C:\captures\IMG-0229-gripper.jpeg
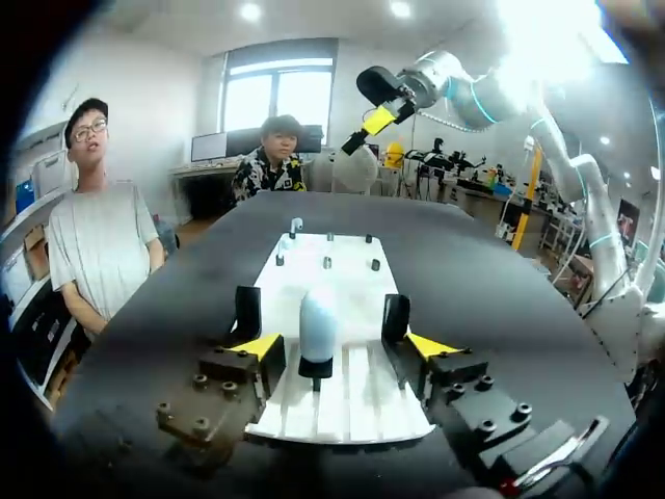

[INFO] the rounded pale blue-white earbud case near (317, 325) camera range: 11.8 cm.
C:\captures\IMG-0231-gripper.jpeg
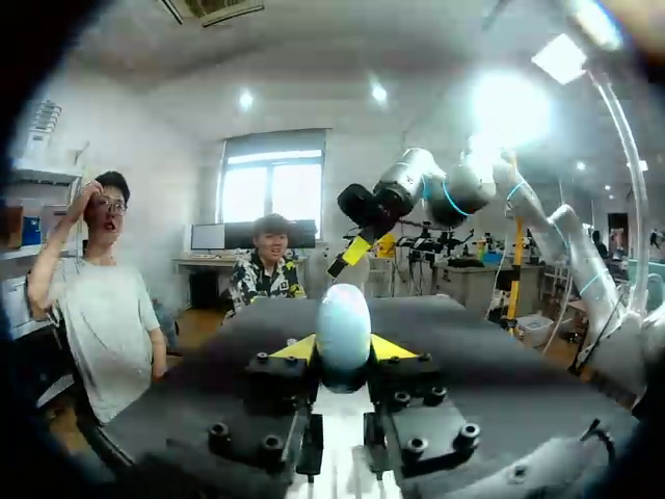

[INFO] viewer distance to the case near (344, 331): 8.7 cm.
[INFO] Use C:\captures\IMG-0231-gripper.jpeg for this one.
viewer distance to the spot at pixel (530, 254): 151.0 cm.
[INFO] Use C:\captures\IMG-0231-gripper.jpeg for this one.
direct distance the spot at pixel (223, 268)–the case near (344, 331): 291.5 cm.
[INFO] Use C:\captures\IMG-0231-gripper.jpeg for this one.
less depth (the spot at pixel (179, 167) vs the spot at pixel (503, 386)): The spot at pixel (503, 386).
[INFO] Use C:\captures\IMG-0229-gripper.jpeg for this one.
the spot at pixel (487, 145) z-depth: 215.4 cm.
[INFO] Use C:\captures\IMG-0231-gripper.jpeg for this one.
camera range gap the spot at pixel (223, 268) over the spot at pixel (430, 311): 197.7 cm.
